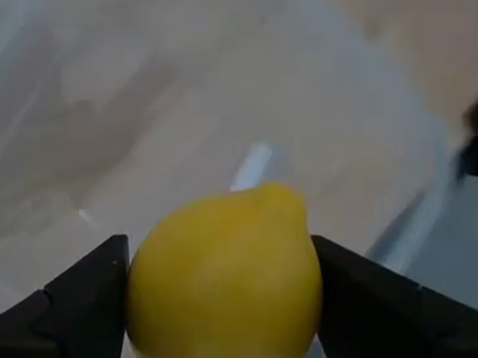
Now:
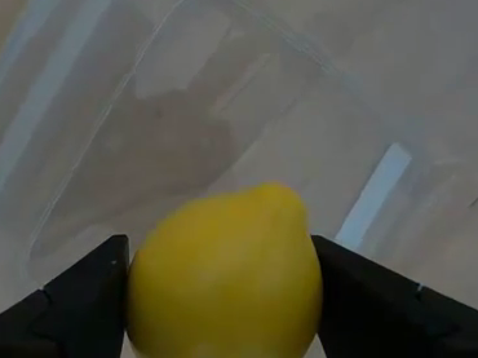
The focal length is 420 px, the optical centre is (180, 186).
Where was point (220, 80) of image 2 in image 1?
[115, 88]
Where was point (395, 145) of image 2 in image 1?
[259, 143]
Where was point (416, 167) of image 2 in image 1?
[276, 158]
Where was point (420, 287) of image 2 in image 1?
on the gripper
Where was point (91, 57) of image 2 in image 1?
[9, 67]
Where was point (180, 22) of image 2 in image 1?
[82, 42]
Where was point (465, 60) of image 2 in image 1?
[308, 77]
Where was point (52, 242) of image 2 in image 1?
out of view
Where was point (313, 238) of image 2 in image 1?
on the gripper
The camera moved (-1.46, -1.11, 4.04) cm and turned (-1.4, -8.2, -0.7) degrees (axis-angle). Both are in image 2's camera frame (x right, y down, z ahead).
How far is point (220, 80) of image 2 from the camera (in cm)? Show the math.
Match in image 1: (115, 88)
Lens distortion: small
Without the rotation = (115, 88) rotated by (1.4, 8.2, 0.7) degrees = (177, 78)
Parallax in x = 177 − 220 = -43 px
Pixels from centre = 177 − 180 = -3 px
Depth = (focal length × move right − pixels from centre × move ahead) / parallax = (420 × (-1.46) − (-3) × 4.04) / (-43) = (-613.2 − (-12.12)) / (-43) = -601.08 / (-43) = 14.0 cm
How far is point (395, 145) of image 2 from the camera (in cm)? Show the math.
Match in image 1: (259, 143)
Lens distortion: small
Without the rotation = (259, 143) rotated by (1.4, 8.2, 0.7) degrees = (324, 132)
Parallax in x = 324 − 395 = -71 px
Pixels from centre = 324 − 180 = 144 px
Depth = (focal length × move right − pixels from centre × move ahead) / parallax = (420 × (-1.46) − 144 × 4.04) / (-71) = (-613.2 − 581.76) / (-71) = -1194.96 / (-71) = 16.8 cm
